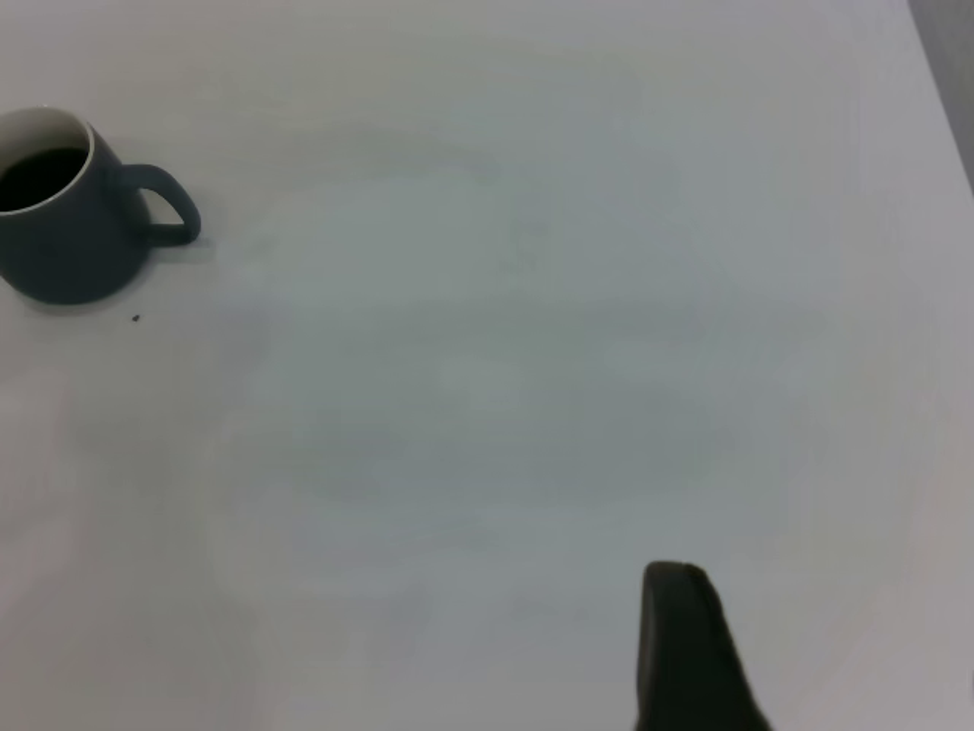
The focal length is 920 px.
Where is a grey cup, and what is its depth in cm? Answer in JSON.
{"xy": [67, 212], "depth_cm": 50.5}
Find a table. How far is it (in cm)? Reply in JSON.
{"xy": [534, 381], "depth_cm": 54.3}
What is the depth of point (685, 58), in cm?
66.8
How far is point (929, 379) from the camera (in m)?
0.544
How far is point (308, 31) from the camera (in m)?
0.680
